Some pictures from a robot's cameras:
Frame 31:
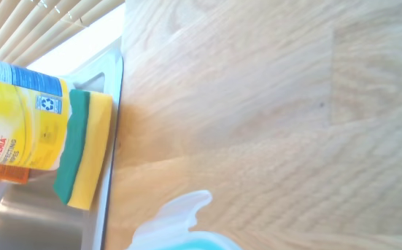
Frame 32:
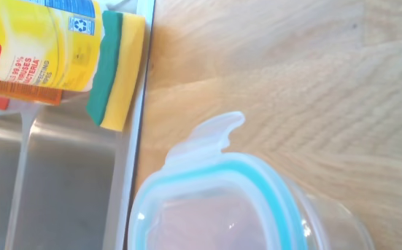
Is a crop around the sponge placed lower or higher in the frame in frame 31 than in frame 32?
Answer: Lower.
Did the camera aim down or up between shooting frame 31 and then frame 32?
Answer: Down.
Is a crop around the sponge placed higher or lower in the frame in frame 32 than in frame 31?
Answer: Higher.
